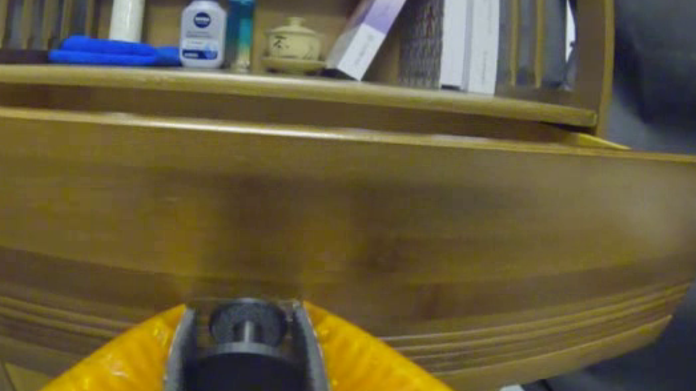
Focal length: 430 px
Euclidean the small lidded jar located at (x=296, y=43)–the blue cloth located at (x=113, y=52): 8.9 in
Euclidean point (x=140, y=125)–the white lotion bottle located at (x=202, y=27): 18.3 in
Euclidean point (x=511, y=374)–point (x=572, y=120): 8.7 in
Euclidean point (x=140, y=305)–point (x=69, y=27): 19.4 in
